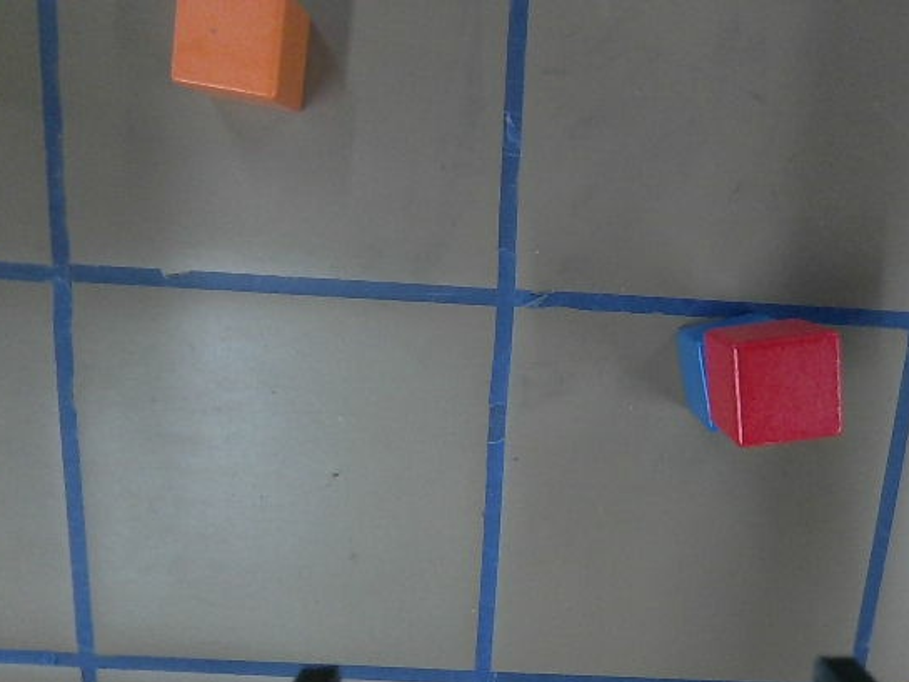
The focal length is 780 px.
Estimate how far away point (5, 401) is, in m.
0.443
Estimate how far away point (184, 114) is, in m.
0.410
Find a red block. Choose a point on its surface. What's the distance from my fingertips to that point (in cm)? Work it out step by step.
Where the fingertips would meet: pixel (572, 679), depth ≈ 16.0 cm
Red block: pixel (773, 371), depth ≈ 34.9 cm
Forward = object depth - fingertip depth = 34.9 - 16.0 = 18.9 cm
Right of the fingertips ≈ 10.4 cm
Down from the fingertips ≈ -7.1 cm
Total distance = sqrt(forward^2 + right^2 + down^2) = sqrt(18.9^2 + 10.4^2 + (-7.1)^2) = 22.7 cm
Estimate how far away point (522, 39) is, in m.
0.405
